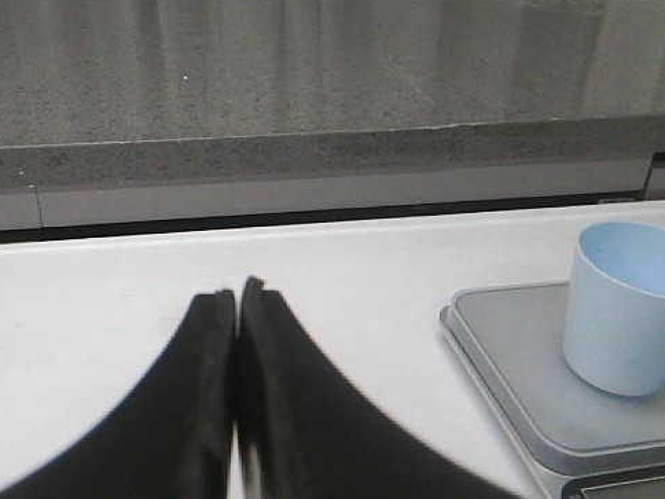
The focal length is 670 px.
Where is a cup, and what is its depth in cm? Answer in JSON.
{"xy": [621, 296], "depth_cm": 36.0}
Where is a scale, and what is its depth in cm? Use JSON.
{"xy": [596, 450], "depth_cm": 36.9}
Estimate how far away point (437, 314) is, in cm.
52.3
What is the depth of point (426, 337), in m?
0.50
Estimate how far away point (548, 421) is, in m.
0.39
